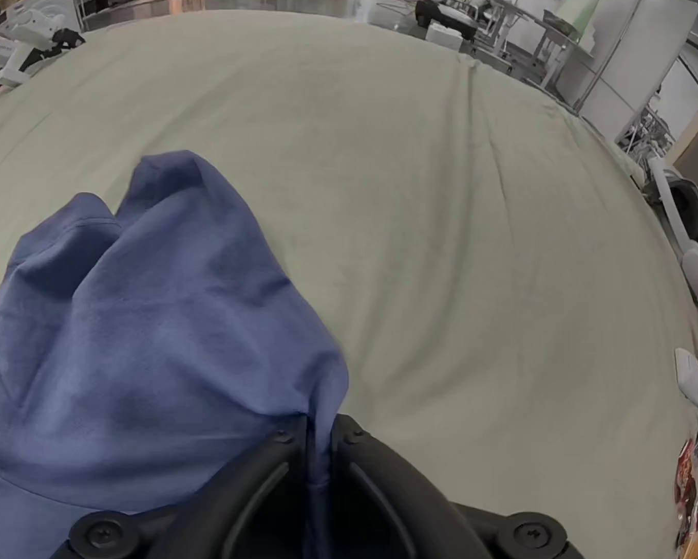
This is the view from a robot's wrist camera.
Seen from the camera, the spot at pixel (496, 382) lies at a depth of 13 centimetres.
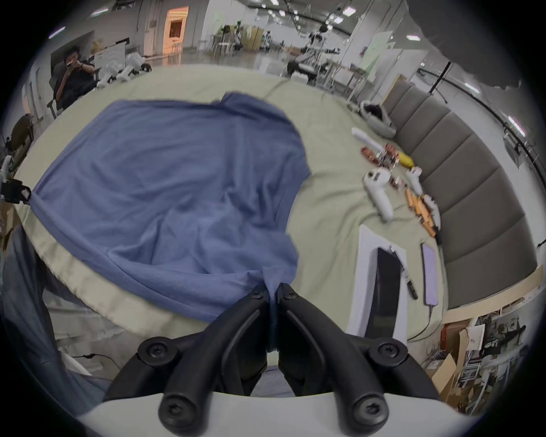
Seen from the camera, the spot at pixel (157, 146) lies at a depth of 23 centimetres.
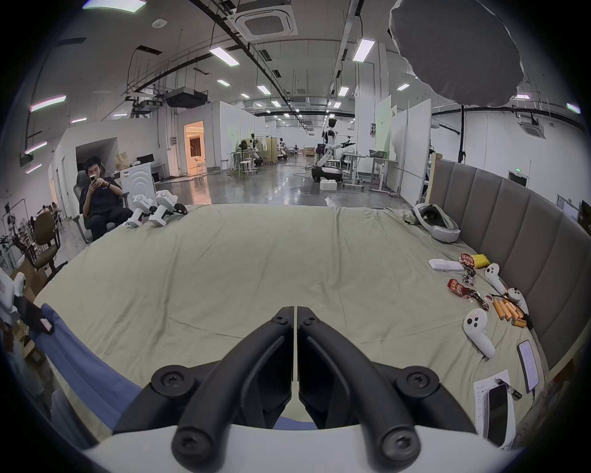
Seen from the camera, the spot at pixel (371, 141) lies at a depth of 473 centimetres.
